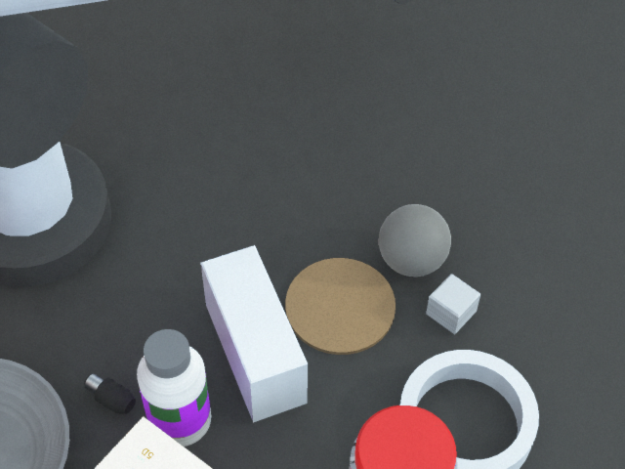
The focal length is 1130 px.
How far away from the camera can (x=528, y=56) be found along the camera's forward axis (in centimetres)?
104.3

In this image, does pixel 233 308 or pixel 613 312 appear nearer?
pixel 233 308

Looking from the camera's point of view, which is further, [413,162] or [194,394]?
[413,162]

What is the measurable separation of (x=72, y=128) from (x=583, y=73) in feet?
1.51

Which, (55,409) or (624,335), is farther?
(624,335)

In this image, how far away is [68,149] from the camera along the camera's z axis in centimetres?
92.9

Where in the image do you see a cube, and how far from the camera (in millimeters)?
[452,304], 856 millimeters

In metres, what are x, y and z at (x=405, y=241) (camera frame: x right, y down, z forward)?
(0.071, 0.006, 0.862)

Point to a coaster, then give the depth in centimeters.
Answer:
[340, 306], 88.3 centimeters

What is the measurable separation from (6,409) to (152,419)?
4.60 inches

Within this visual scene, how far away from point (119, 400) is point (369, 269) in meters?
0.22

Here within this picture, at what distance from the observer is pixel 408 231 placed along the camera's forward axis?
86.3cm

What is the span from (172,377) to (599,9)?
58.1 centimetres

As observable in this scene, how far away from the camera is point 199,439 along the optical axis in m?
0.82

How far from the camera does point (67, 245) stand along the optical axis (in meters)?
0.88

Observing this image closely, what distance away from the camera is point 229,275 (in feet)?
2.71

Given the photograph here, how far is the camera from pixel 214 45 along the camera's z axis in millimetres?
1046

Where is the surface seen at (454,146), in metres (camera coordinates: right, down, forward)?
(0.123, -0.076, 0.981)

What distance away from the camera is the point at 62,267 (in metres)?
0.88
